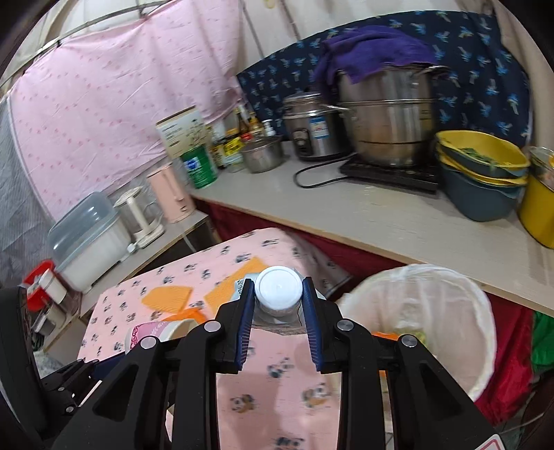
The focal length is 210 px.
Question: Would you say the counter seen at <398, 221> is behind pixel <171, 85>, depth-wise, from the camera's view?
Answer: no

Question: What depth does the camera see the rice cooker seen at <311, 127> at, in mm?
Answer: I'd say 667 millimeters.

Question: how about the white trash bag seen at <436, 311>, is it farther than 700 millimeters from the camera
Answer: no

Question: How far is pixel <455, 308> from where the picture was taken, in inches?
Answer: The camera is 10 inches from pixel <455, 308>.

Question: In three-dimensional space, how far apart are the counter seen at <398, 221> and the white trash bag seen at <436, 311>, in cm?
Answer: They're about 19 centimeters apart.

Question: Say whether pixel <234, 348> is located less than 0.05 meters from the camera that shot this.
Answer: no

